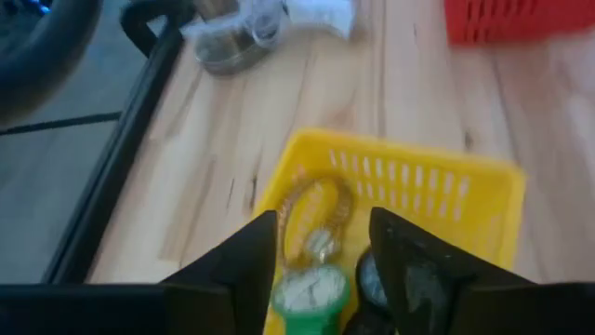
Is the gripper to the left of the yellow bin located at x=483, y=200 in the image?
=> yes
Compute the distance along the gripper's forward axis from the finger tips to the yellow bin located at x=483, y=200. Round it.
=> around 0.04 m
How far the fingers are from the gold watch located at x=316, y=209? Round it.
=> around 0.08 m
